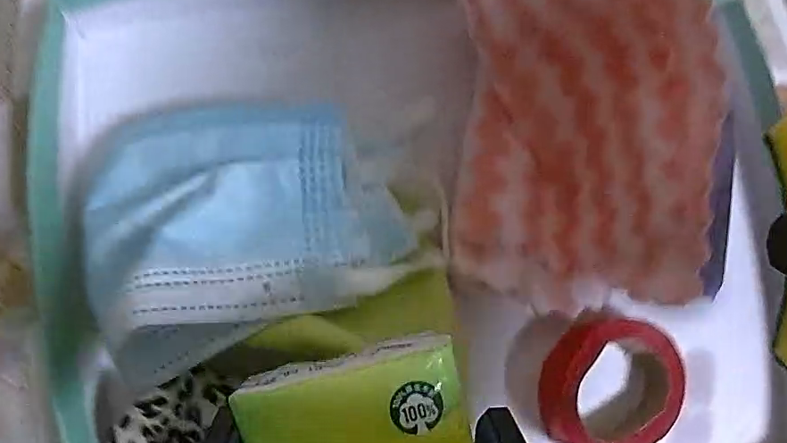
The red tape roll at pixel column 582, row 346 or the pink-and-white striped cloth at pixel column 601, row 96: which is more compact in the real world?
red tape roll
Is the blue face mask at pixel column 225, row 221 narrow enough to fit in a gripper that opens to 10 centimeters?
yes
Toward which side of the frame must the red tape roll at pixel column 582, row 346 be moved to get to the blue face mask at pixel column 225, row 221? Say left or right.
left
In the picture, would the pink-and-white striped cloth at pixel column 601, row 96 be moved right or left to get to the blue face mask at pixel column 225, row 221?
left
Should the red tape roll at pixel column 582, row 346 go down or up in the frame in order to reach the blue face mask at pixel column 225, row 221?
up
